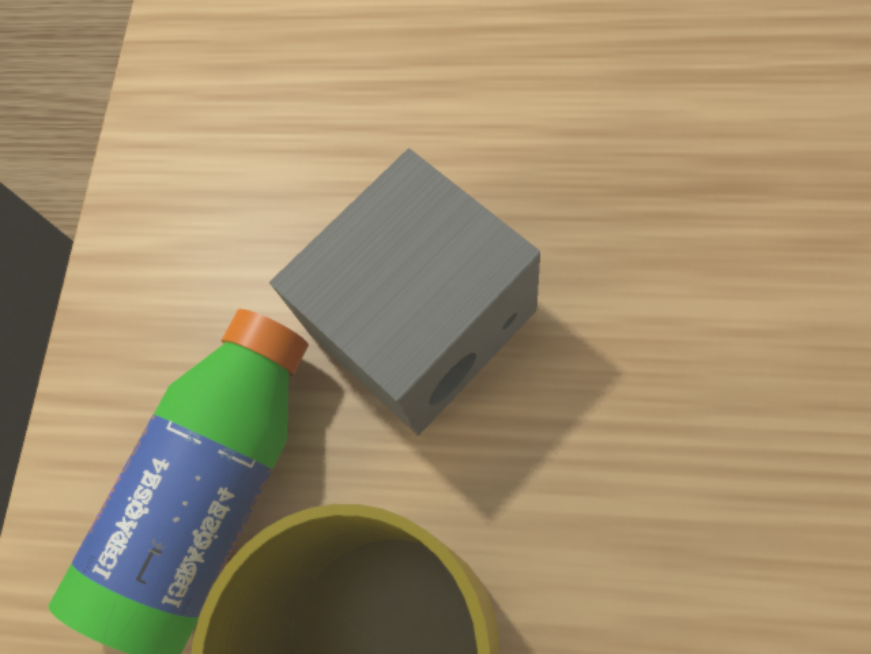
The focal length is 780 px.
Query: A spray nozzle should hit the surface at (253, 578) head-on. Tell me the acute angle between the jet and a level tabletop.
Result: 0°
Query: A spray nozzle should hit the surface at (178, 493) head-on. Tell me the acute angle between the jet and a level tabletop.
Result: 71°
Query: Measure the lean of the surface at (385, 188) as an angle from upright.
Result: 90°
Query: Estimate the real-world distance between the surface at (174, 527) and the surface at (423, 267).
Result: 4.7 inches
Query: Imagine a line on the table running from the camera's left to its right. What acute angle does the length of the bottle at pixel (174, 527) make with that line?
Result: 66°
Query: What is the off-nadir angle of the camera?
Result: 20°
